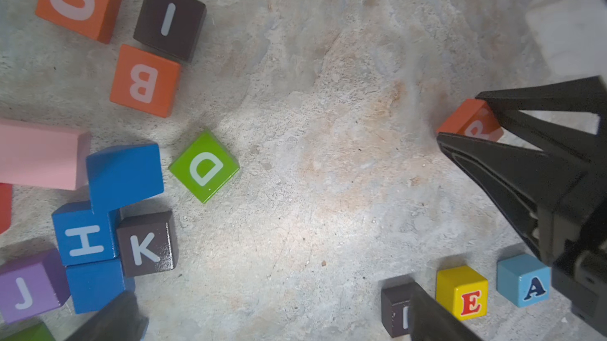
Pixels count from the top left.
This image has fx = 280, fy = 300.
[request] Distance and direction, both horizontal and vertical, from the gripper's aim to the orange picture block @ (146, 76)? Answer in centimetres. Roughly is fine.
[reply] 7 cm left and 5 cm up.
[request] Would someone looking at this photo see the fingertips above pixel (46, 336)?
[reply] Yes.
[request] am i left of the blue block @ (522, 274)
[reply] Yes.
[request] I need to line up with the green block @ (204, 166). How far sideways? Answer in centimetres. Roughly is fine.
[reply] 4 cm left.
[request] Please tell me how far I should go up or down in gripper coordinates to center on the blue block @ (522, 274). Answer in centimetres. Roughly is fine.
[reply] 10 cm down.
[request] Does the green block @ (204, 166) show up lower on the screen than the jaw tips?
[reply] No.
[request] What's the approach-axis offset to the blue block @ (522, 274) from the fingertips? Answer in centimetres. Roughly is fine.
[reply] Around 9 cm.
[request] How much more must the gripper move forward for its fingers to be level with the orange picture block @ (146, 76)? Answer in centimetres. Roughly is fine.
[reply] Around 8 cm.
